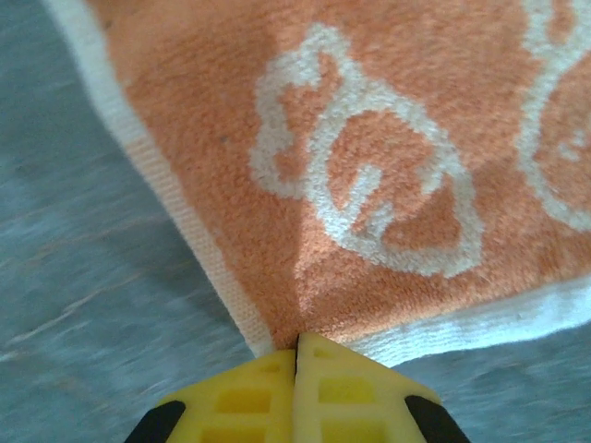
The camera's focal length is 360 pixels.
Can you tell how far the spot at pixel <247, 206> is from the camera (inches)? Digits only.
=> 3.1
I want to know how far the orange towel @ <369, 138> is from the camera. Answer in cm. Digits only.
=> 7.6
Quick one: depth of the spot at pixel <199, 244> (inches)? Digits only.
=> 3.3
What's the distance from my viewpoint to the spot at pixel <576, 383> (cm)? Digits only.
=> 10.3
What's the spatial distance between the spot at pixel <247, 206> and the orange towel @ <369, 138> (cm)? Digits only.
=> 3.0
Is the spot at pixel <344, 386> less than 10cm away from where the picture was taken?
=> Yes
